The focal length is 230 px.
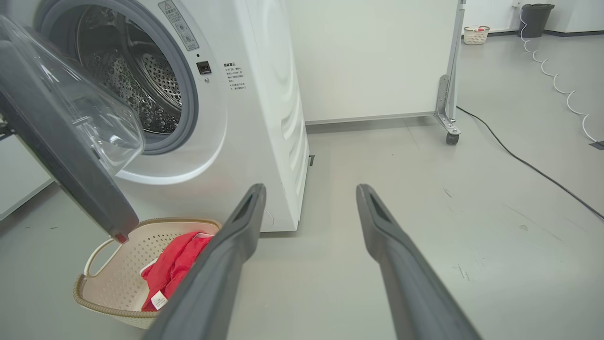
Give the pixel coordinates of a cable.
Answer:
(523,161)

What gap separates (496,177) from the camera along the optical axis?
68.9 centimetres

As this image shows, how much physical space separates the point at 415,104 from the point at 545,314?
2.491 ft

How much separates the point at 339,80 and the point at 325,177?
0.40m

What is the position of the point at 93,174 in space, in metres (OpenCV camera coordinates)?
(-0.219, 0.007, 0.241)

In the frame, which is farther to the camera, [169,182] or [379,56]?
[379,56]

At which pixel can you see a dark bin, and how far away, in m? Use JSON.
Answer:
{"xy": [536, 19], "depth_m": 1.736}

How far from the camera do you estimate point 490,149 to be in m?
0.80

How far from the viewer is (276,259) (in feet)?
1.87

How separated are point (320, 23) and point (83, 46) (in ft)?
2.19

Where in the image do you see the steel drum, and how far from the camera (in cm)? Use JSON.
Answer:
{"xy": [137, 80], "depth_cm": 71.1}

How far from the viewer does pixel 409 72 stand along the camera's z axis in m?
0.86

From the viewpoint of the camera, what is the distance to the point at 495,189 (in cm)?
65.3

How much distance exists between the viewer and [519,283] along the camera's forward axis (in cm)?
44.1

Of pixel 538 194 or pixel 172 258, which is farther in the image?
pixel 538 194

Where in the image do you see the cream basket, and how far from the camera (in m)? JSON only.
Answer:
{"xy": [118, 254], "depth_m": 0.519}

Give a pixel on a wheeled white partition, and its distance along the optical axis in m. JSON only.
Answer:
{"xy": [377, 61], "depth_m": 0.851}

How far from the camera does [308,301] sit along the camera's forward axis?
18.72 inches

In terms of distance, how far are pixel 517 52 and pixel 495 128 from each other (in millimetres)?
1345

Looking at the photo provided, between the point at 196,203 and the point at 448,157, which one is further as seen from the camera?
the point at 448,157

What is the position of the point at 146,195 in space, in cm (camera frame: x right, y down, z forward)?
(-37.9, 6.9, 57.0)

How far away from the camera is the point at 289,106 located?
61.6 cm

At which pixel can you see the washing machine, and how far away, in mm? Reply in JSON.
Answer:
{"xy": [246, 95], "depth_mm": 396}
